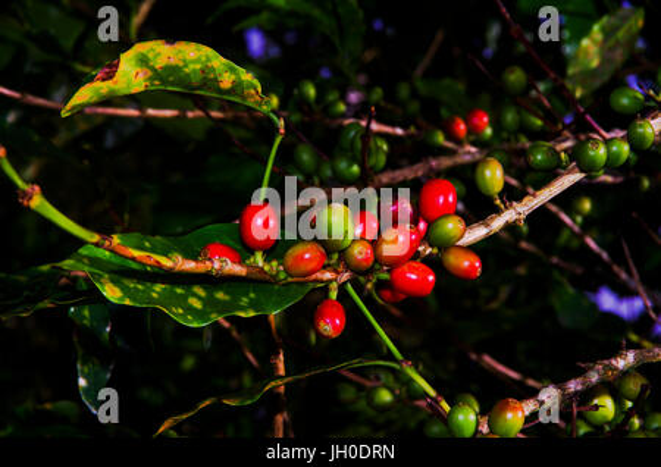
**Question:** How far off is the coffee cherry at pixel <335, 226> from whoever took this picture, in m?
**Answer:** About 0.264 m

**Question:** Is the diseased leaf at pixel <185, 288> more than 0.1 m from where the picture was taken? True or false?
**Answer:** True

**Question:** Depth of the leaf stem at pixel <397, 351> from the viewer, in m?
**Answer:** About 0.287 m

